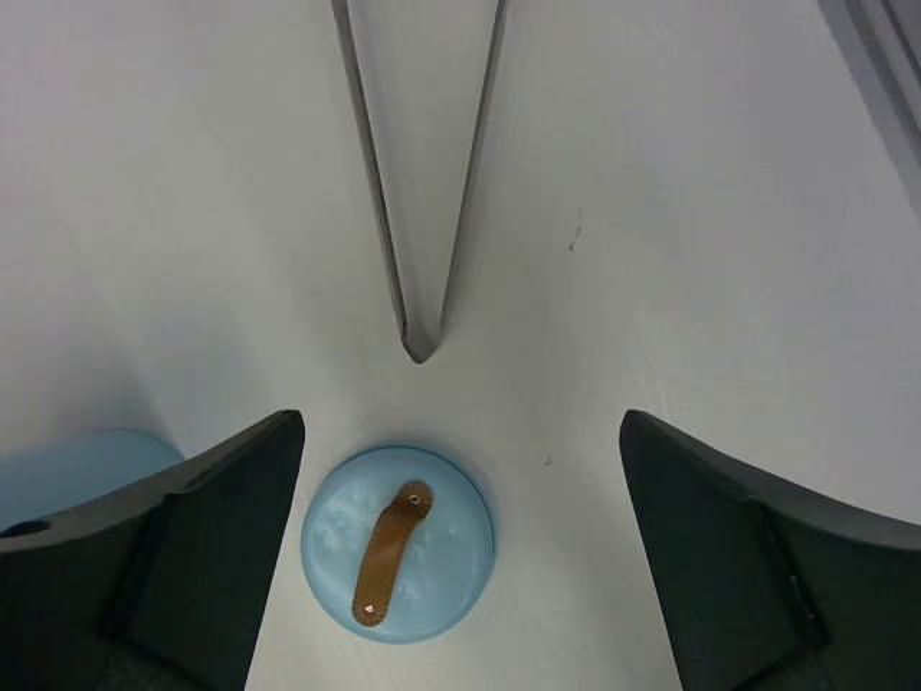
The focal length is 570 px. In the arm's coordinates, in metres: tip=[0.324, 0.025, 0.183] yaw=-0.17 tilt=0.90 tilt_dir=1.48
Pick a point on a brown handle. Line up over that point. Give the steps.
Brown handle: pixel (410, 504)
Spot straight below the gripper: (493, 395)
Gap right in the picture ≈ -0.043 m
Gap up in the picture ≈ -0.056 m
Picture right, in the arm's axes = (cos(yaw), sin(yaw)) = (cos(-0.17), sin(-0.17)) = (0.986, -0.169)
Picture up, in the arm's axes = (-sin(yaw), cos(yaw)) = (0.169, 0.986)
Move = gap right × picture right + gap up × picture up = -0.043 × (0.986, -0.169) + (-0.056) × (0.169, 0.986) = (-0.052, -0.048) m
New position = tip + move = (0.324, 0.025) + (-0.052, -0.048) = (0.272, -0.023) m
Distance to move = √((-0.052)² + (-0.048)²) = 0.071 m
Lined up before the move (within 0.02 m)? 0.071 ≥ 0.02, so no
